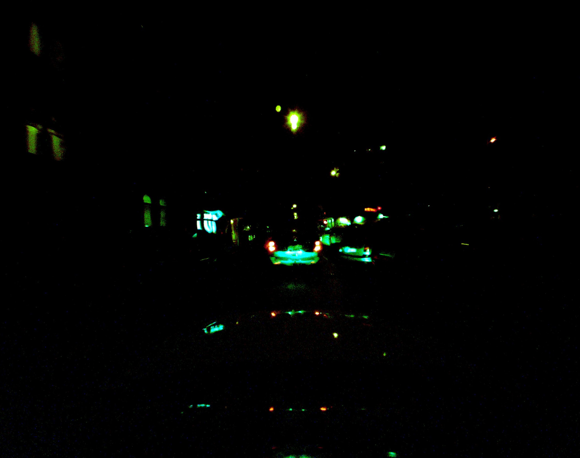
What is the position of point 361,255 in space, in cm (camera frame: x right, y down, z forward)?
(238, 97, 767)

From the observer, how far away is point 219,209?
23.1 metres

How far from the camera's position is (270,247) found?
7.69 m

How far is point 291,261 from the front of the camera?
24.6 ft

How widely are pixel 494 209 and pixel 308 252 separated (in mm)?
13612

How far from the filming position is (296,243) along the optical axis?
7.59 meters

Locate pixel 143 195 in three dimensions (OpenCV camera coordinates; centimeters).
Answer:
(-799, -170, 1156)

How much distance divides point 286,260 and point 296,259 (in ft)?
1.18

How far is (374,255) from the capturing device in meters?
5.93

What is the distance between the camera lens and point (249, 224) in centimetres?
5251

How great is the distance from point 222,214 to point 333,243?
12.2 m

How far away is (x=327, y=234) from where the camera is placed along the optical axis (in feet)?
54.4

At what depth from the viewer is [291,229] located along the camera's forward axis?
25.2 feet

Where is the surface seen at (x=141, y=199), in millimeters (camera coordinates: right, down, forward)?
(-8031, -1471, 11455)

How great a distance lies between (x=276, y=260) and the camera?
296 inches
